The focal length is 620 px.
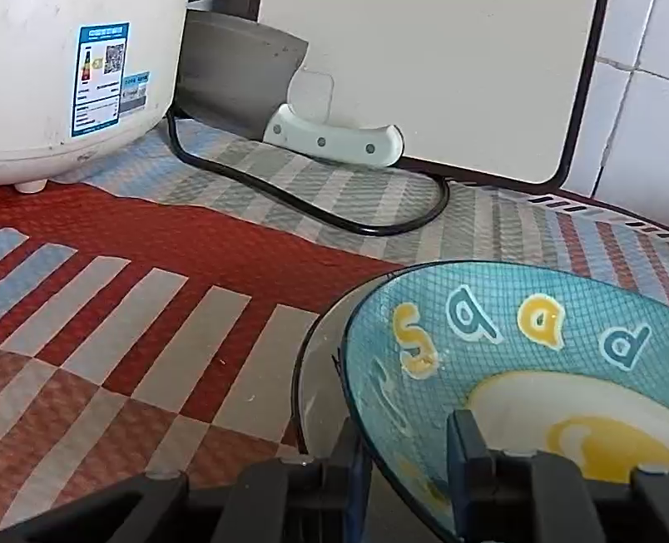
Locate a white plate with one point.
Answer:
(319,371)

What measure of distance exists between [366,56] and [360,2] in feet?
0.14

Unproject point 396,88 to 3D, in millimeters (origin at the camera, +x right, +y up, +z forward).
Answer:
(47, 145, 476)

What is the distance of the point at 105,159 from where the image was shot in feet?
1.38

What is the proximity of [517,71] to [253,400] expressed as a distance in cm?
34.3

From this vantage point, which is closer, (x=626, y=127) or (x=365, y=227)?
(x=365, y=227)

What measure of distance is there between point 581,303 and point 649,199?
33.6cm

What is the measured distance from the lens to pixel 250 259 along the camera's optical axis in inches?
13.16

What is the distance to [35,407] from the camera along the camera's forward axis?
212mm

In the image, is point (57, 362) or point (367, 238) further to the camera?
point (367, 238)

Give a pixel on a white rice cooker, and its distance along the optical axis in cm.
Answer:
(15, 13), 28.4 cm

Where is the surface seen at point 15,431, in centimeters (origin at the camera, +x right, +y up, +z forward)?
(-11.7, -5.7, 19.8)

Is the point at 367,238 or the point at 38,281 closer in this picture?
the point at 38,281

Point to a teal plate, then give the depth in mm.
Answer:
(572,354), 234 mm

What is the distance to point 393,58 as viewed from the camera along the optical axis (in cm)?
46.8

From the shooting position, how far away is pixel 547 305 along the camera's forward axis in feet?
0.79

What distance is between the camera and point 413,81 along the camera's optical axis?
472 mm

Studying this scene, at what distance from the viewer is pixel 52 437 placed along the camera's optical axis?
201mm

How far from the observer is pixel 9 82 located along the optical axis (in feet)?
0.98

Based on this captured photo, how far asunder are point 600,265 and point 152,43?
34.3 centimetres

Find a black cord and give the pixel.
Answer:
[314,213]
